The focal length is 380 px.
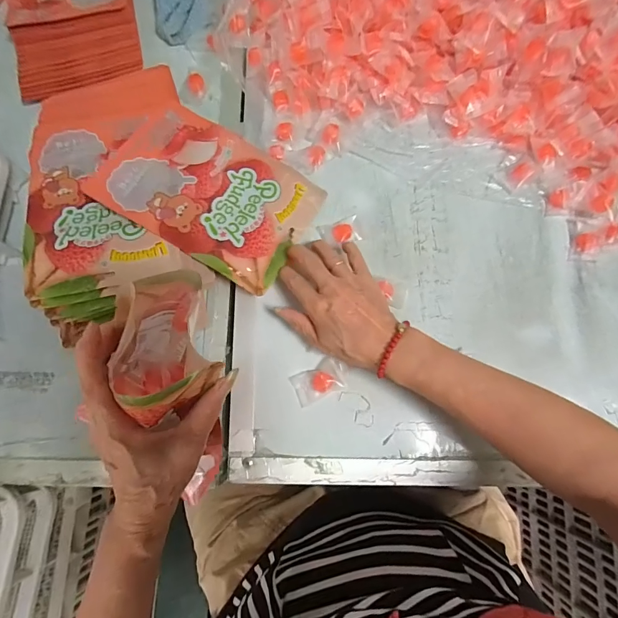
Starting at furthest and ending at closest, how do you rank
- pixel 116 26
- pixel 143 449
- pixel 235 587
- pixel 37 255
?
pixel 116 26
pixel 235 587
pixel 37 255
pixel 143 449

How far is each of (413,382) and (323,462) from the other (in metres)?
0.128

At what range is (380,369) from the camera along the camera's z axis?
0.340 meters

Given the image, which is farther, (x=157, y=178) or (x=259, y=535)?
(x=259, y=535)

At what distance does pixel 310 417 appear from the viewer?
39.1 centimetres

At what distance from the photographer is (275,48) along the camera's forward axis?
447 millimetres

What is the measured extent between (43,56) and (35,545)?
662 mm

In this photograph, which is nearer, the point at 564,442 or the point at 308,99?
the point at 564,442

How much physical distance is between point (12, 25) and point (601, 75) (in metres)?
0.721

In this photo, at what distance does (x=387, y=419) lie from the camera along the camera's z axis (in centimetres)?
39.2

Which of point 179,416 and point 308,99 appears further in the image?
point 308,99

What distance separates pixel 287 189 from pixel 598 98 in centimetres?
36.7

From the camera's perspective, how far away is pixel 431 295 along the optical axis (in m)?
0.421

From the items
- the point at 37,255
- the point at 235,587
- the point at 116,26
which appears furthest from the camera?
the point at 116,26

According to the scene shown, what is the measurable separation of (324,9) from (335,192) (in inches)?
7.74

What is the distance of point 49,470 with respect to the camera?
39.7cm

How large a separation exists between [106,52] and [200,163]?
24.7cm

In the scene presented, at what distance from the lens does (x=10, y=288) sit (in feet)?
1.440

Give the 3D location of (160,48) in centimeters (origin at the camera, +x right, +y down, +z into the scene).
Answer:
(-19.7, -34.6, 50.2)

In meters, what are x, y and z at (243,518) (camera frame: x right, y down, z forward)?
(-0.081, 0.259, 0.467)

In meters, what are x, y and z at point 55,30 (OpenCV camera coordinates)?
(-0.336, -0.369, 0.500)

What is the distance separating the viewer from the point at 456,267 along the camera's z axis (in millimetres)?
428

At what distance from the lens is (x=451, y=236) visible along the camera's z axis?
1.431 ft
